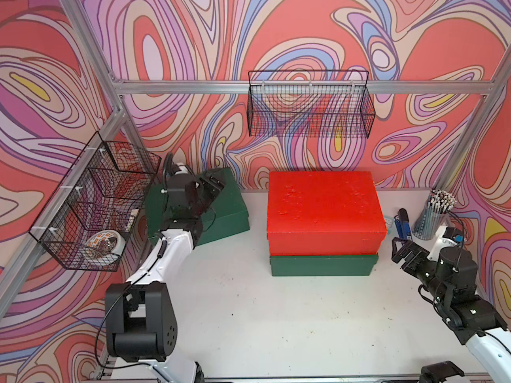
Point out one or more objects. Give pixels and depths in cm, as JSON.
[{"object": "red shoebox", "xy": [307, 214], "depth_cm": 86.9}, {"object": "mesh cup of pencils", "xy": [430, 222], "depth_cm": 100.4}, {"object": "blue black stapler", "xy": [402, 222], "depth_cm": 107.6}, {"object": "teal square clock", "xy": [390, 226], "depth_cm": 107.9}]
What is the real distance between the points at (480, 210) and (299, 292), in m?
0.684
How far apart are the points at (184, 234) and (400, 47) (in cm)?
80.3
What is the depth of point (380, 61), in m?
0.884
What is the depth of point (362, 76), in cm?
91.7
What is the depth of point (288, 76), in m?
0.918
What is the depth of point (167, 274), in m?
0.522
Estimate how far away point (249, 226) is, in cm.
109.4
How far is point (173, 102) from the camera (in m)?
0.969
